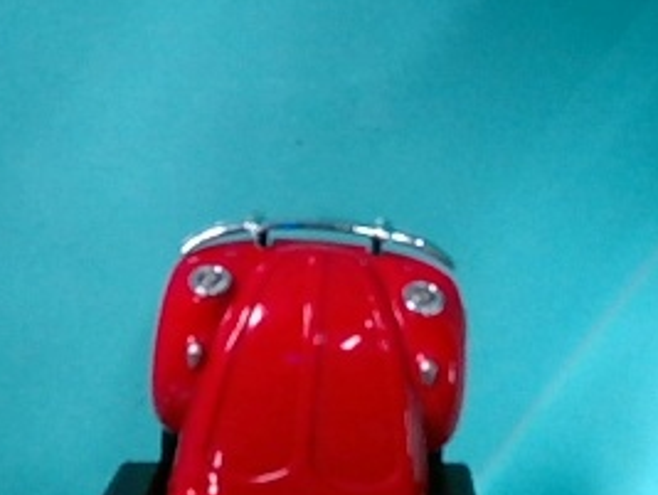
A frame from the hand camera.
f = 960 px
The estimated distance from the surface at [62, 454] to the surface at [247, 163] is 8.1 centimeters.
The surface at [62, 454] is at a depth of 22.4 centimeters.
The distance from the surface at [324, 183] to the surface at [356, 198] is 0.8 centimeters.
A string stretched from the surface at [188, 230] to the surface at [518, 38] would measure 8.3 centimeters.
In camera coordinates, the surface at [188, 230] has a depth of 20.9 centimeters.
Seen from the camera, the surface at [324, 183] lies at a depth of 21.0 centimeters.
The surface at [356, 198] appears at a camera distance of 21.2 centimeters.
